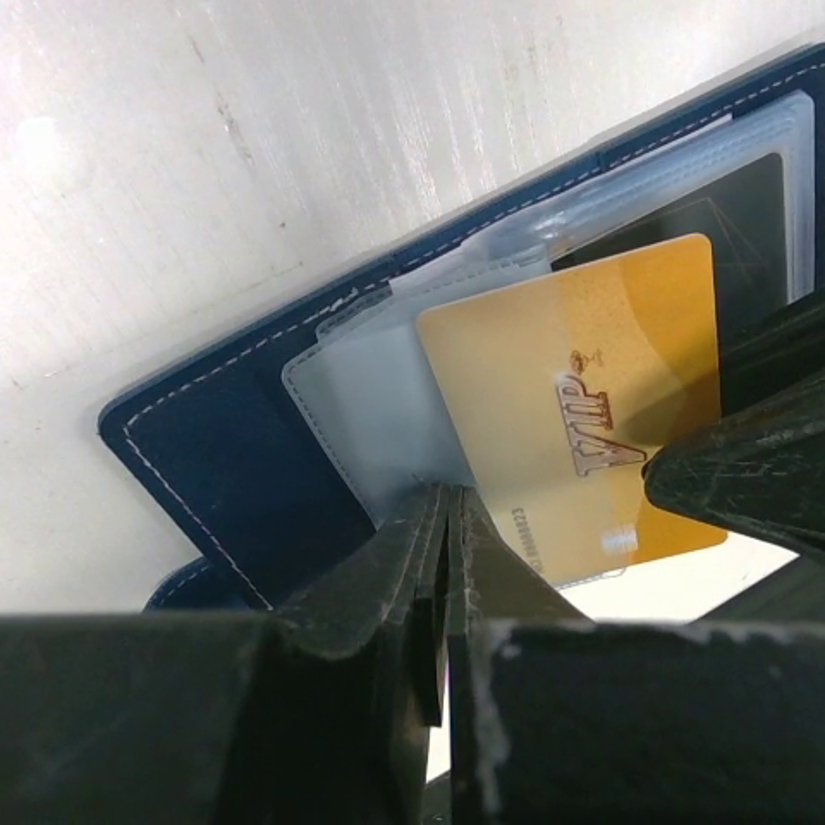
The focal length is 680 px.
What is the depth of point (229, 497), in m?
0.13
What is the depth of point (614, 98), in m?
0.13
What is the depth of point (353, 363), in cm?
12.7
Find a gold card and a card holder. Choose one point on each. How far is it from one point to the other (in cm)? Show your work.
Gold card: at (573, 370), depth ~ 13.1 cm
Card holder: at (213, 433), depth ~ 12.5 cm
Gap in the image plane ~ 6.9 cm
Depth gap = 13.1 - 12.5 = 0.6 cm
Straight-line distance = sqrt(gap in the image plane**2 + depth gap**2) = sqrt(6.9**2 + 0.6**2) = 6.9 cm
